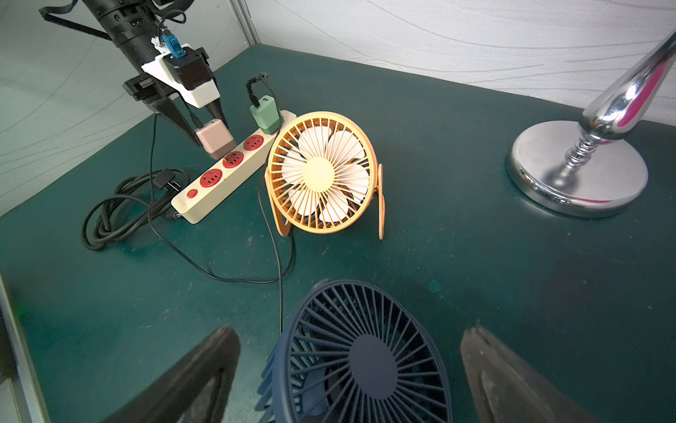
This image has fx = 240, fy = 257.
Operator: Which has the larger distance to the camera, the point at (94,183) or the point at (224,375)?
Robot: the point at (94,183)
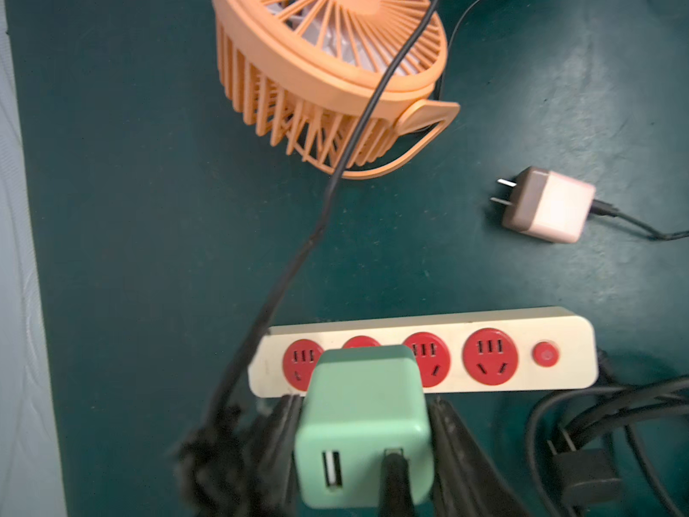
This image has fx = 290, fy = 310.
Operator: Which has the larger distance to the camera, the point at (159,241) or the point at (280,487)?
Robot: the point at (159,241)
